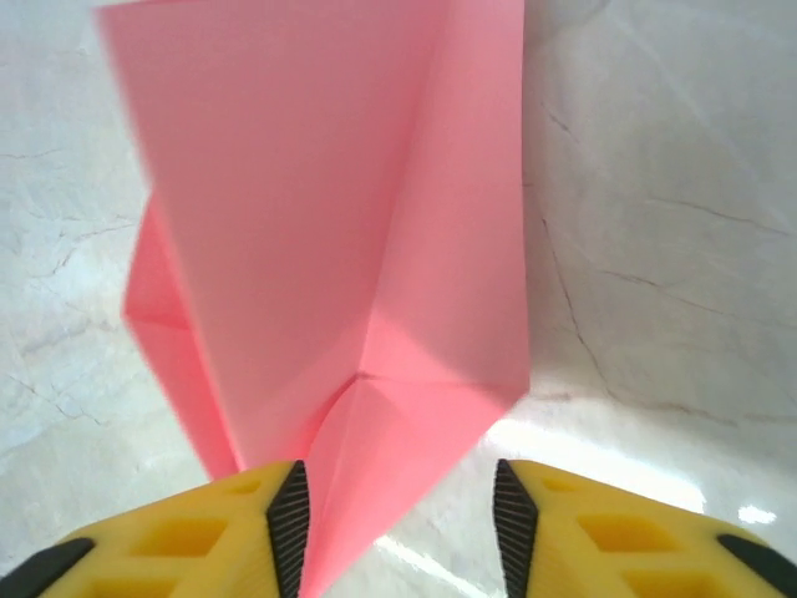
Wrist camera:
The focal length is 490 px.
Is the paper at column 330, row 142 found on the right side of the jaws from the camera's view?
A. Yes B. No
B. No
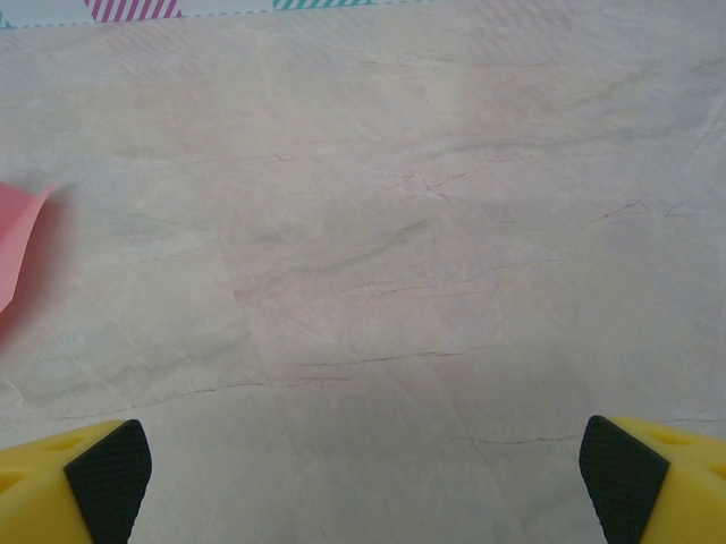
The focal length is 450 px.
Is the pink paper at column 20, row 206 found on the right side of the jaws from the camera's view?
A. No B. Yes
A. No
